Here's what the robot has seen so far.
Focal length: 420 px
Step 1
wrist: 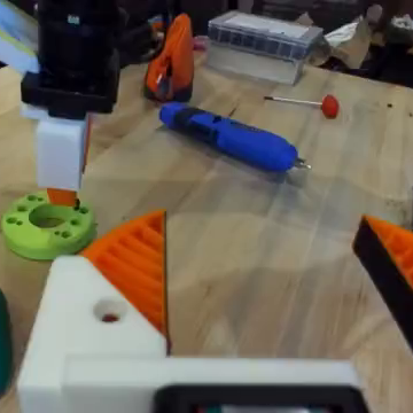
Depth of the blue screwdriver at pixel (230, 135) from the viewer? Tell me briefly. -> About 21.5 in.
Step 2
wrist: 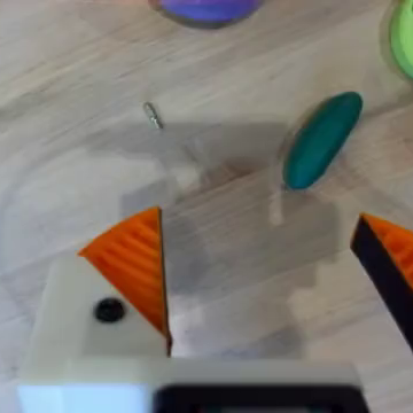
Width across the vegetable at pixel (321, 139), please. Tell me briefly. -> Close to 1.3 in.
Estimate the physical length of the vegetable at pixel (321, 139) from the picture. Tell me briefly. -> It comes to about 3.6 in.
